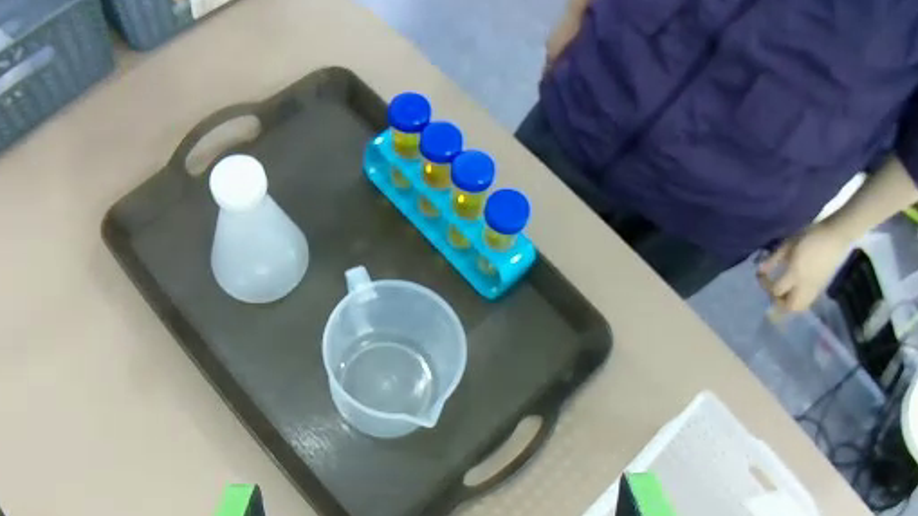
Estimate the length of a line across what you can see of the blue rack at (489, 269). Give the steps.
True size ≈ 17.4 cm
Edge pixels: (376, 138), (519, 281)
Size in the image = √((519 − 376)² + (281 − 138)²) = 202 px
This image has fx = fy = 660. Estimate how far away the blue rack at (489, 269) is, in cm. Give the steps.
Distance = focal length × true size ÷ size in the image = 660 × 17.4 ÷ 202 = 56.9 cm
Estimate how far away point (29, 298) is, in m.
0.53
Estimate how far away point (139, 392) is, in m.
0.51
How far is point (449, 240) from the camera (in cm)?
55.9
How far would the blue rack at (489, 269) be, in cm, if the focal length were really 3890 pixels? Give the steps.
Distance = focal length × true size ÷ size in the image = 3890 × 17.4 ÷ 202 = 335.1 cm
